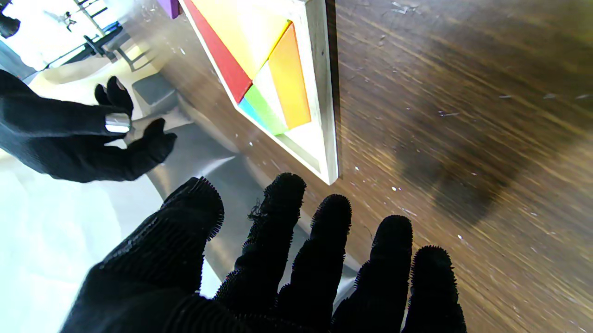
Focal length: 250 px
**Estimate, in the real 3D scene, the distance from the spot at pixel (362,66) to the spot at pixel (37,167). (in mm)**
262mm

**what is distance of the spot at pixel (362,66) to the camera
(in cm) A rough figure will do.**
12cm

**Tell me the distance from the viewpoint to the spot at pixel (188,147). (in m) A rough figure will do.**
0.68m

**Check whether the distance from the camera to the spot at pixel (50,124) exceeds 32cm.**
no

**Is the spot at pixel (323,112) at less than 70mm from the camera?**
no

